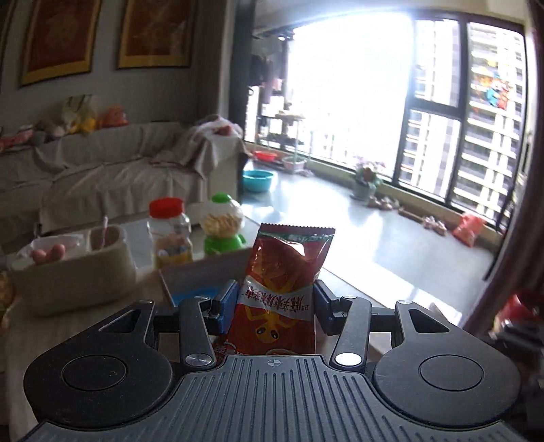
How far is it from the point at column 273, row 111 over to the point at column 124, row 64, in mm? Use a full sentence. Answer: The point at column 124, row 64 lies at a distance from the point at column 273, row 111 of about 2341 mm.
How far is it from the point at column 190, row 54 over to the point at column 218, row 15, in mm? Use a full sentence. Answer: The point at column 218, row 15 lies at a distance from the point at column 190, row 54 of about 477 mm.
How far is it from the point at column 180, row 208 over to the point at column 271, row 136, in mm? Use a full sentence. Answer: The point at column 271, row 136 lies at a distance from the point at column 180, row 208 of about 3571 mm.
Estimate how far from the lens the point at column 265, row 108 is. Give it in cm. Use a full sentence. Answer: In this image, the depth of the point at column 265, row 108 is roughly 351.0 cm.
